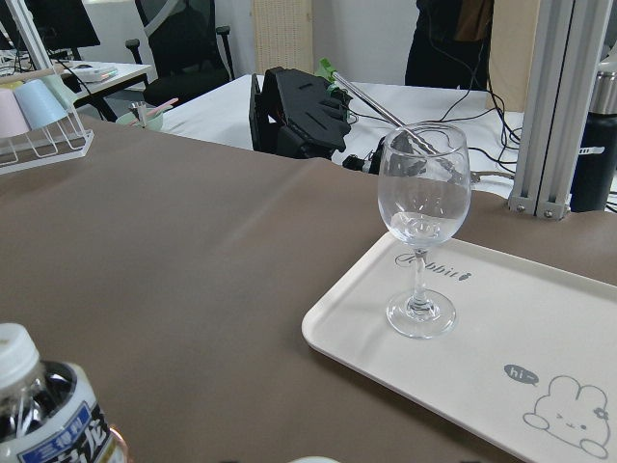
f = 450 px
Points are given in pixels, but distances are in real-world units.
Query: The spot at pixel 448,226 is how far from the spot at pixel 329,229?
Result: Around 26.2 centimeters
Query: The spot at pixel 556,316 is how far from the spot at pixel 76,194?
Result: Around 77.6 centimeters
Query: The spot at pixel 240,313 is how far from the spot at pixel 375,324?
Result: Around 15.1 centimeters
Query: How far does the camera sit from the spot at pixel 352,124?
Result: Around 117.1 centimeters
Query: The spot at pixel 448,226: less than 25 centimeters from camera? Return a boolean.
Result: False
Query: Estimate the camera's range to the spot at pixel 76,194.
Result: Around 80.8 centimeters
